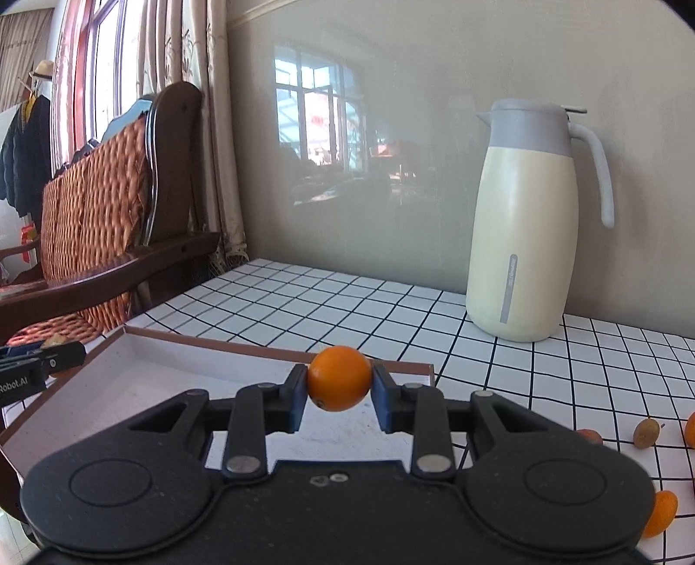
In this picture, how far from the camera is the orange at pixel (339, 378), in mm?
Depth: 129 millimetres.
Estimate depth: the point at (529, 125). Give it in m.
It's about 0.254 metres away.
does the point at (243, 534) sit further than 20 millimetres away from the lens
yes
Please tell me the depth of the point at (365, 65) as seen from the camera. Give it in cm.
43.3 centimetres or so.
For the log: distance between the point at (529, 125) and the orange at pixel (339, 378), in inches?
Close to 12.1 inches.
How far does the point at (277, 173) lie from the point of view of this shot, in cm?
It's about 60.0 centimetres away.
